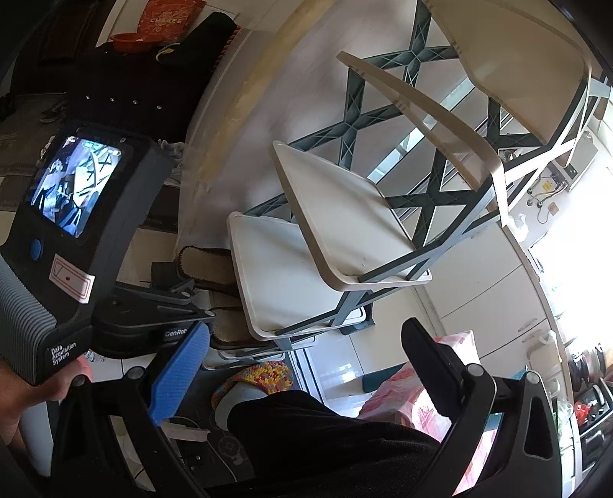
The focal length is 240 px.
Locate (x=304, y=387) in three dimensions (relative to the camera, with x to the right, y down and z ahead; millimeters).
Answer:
(-8, 404, 646)

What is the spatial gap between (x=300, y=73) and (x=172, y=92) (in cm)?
68.0

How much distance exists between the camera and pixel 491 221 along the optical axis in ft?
0.68

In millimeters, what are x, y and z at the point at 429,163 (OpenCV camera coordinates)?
(245, -186, 399)

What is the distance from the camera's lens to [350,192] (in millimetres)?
362

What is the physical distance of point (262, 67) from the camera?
9.53 inches

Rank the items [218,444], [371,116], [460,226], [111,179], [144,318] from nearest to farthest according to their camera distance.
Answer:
[111,179], [144,318], [460,226], [371,116], [218,444]

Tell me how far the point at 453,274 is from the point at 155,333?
5.224ft

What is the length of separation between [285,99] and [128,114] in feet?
2.43

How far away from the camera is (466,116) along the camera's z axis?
33.3cm

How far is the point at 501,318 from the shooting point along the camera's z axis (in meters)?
1.01

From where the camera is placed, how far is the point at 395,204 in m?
0.42

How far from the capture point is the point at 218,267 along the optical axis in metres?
0.47

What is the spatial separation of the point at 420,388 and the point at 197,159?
2.076 ft

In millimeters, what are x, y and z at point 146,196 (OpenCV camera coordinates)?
(-71, -26, 83)

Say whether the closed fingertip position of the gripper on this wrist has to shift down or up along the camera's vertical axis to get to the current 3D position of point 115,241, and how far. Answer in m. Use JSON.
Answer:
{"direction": "up", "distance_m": 0.043}

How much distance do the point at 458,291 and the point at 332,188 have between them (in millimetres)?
1368

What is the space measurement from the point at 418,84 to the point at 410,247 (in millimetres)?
323

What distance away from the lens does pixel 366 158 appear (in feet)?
1.52

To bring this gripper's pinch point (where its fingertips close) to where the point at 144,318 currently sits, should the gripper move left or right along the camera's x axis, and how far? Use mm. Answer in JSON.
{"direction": "left", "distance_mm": 79}

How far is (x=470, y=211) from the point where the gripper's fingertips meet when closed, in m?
0.16

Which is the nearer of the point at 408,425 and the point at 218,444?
the point at 408,425

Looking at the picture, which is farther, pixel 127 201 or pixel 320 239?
pixel 320 239

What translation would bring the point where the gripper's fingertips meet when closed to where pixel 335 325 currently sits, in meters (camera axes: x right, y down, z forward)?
(0.048, 0.083, 0.264)

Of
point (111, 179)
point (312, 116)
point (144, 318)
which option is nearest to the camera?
point (111, 179)

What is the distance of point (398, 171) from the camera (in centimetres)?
46.6

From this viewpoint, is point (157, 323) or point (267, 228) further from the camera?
point (267, 228)
